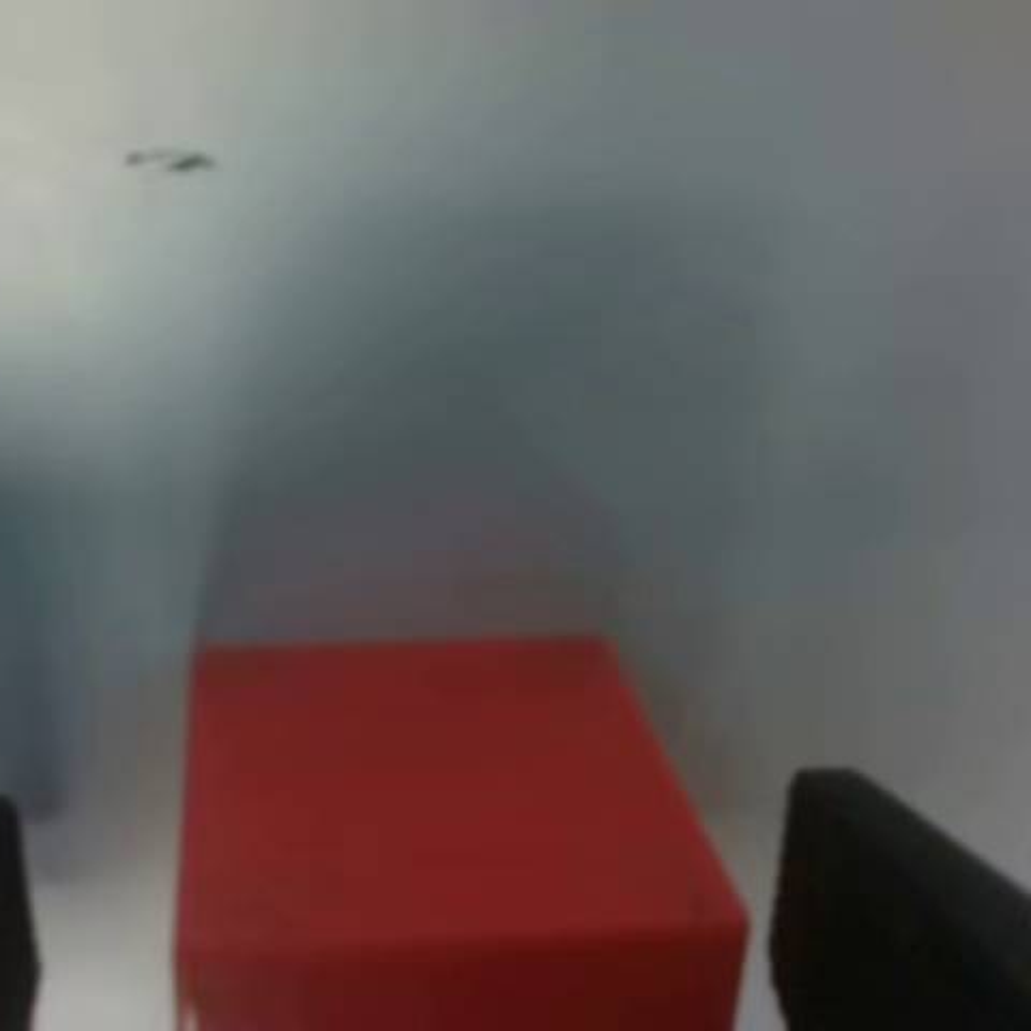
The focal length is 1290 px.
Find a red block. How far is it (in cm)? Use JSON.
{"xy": [445, 836], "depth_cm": 10.4}
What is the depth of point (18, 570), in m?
0.126
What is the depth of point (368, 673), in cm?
12.7
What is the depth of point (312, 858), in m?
0.101
